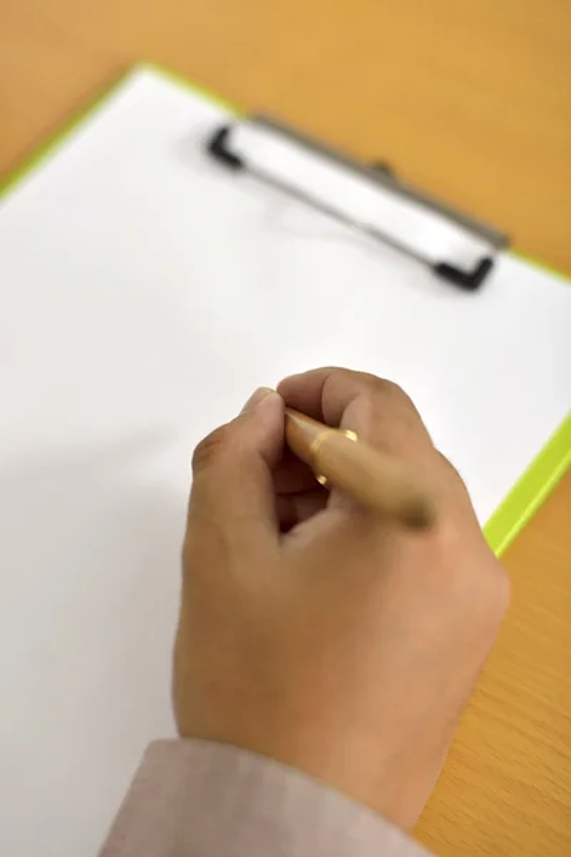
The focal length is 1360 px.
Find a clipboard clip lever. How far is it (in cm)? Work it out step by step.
Location: (379, 183)
Edges: (219, 129), (493, 260)
Size in the image = sqrt((493 - 219)^2 + (260 - 129)^2) = 304 px
Real size ≈ 11.7 cm
Distance = focal length * real size / size in the image = 1360 * 11.7 / 304 = 52.3 cm
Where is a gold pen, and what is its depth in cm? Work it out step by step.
Location: (361, 470)
Edges: (286, 423), (434, 517)
Size in the image = sqrt((434 - 286)^2 + (517 - 423)^2) = 175 px
Real size ≈ 4.5 cm
Distance = focal length * real size / size in the image = 1360 * 4.5 / 175 = 35.0 cm
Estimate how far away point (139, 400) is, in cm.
46.1
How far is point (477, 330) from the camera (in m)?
0.491
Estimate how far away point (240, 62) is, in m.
0.581
